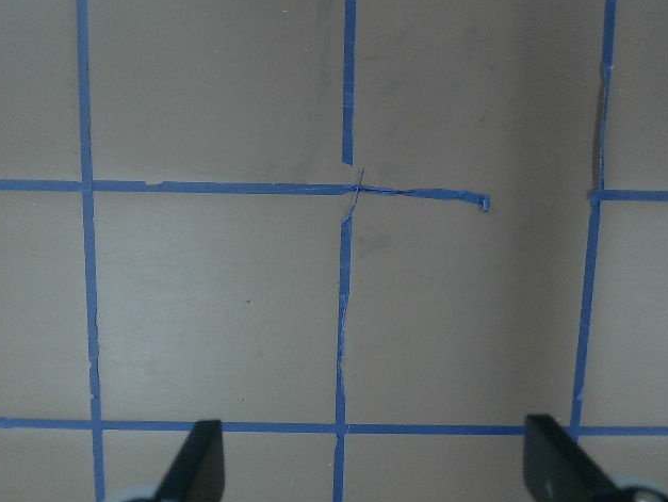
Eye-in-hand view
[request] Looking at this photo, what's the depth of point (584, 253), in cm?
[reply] 48.0 cm
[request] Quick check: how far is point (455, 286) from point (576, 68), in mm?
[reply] 230 mm
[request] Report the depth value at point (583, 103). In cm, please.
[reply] 46.1 cm
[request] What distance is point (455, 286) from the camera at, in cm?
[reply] 48.3 cm
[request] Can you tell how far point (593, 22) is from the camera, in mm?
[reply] 452 mm
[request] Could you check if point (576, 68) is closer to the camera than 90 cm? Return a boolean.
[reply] true
